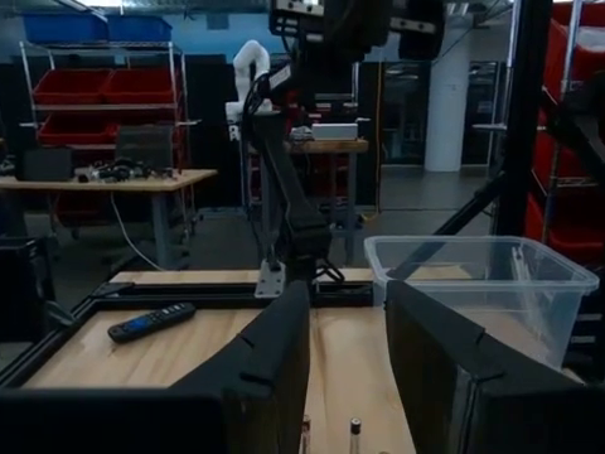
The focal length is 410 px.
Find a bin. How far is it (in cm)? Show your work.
Position in the image: (521, 304)
Edges: (367, 239), (575, 315)
Size in the image = sqrt((575 - 367)^2 + (315 - 239)^2) = 221 px
Actual size ≈ 27.9 cm
Depth = focal length * actual size / size in the image = 410 * 27.9 / 221 = 51.8 cm
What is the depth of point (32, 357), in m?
0.560
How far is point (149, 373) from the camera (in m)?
0.545
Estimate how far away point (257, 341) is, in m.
0.072
